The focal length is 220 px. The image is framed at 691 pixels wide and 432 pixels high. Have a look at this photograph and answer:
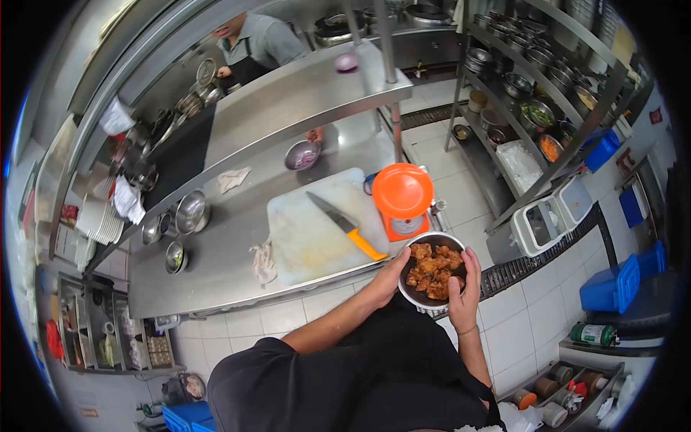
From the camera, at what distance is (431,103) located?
1942 millimetres

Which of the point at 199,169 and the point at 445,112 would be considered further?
the point at 445,112

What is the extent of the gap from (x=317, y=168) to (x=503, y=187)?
132.3cm

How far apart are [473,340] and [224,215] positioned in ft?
3.46

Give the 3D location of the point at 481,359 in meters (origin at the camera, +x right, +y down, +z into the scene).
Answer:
(0.301, 0.311, 0.345)

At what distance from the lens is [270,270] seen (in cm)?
74.3

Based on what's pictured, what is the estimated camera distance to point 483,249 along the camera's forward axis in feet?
4.55

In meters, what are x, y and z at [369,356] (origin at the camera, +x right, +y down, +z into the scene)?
(0.033, 0.182, 0.252)

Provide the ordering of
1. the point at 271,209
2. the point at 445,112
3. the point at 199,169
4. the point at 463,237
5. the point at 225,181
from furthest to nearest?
the point at 445,112 > the point at 463,237 > the point at 225,181 > the point at 271,209 > the point at 199,169

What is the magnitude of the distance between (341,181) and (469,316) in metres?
0.60

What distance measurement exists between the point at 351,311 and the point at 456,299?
219 millimetres

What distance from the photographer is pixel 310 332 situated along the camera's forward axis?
414mm

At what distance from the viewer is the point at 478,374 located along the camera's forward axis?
0.32 meters

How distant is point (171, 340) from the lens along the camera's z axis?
1.57 m

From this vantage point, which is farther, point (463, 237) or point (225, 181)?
point (463, 237)

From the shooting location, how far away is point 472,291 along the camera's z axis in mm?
379

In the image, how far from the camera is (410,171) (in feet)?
1.82

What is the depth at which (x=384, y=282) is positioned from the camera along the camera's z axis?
0.44 m

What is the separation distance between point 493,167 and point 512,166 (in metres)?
0.38

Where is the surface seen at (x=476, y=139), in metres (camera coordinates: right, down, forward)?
(1.026, -0.609, 1.416)

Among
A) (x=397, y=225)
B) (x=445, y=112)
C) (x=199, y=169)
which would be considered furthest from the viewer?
(x=445, y=112)

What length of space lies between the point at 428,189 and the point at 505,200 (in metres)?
1.17
